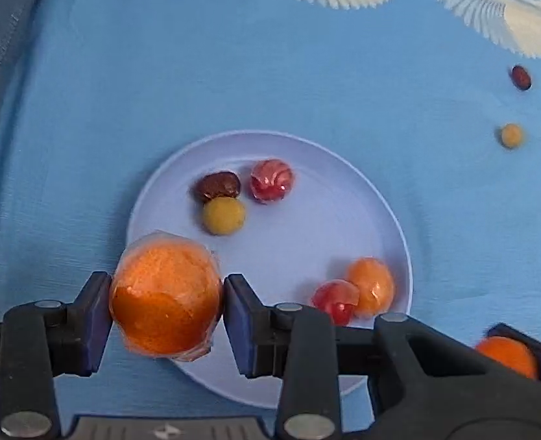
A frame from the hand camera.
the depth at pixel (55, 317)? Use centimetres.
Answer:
9.4
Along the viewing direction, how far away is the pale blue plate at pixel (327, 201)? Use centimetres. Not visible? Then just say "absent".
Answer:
37.2
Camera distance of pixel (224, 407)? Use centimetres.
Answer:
28.4
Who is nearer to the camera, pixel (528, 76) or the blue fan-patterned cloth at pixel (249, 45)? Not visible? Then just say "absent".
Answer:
blue fan-patterned cloth at pixel (249, 45)
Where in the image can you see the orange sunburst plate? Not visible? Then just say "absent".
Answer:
absent
